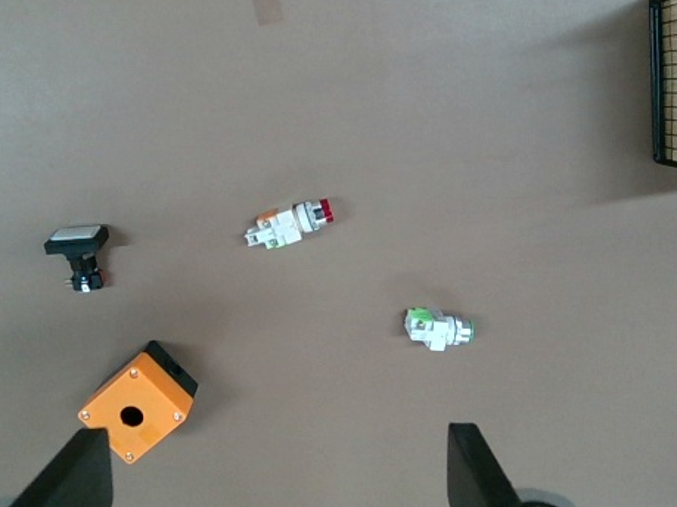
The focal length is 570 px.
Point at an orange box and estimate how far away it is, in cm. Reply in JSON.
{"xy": [142, 404], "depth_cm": 53.3}
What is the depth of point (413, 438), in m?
0.618
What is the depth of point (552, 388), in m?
0.606
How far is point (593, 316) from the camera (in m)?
0.588
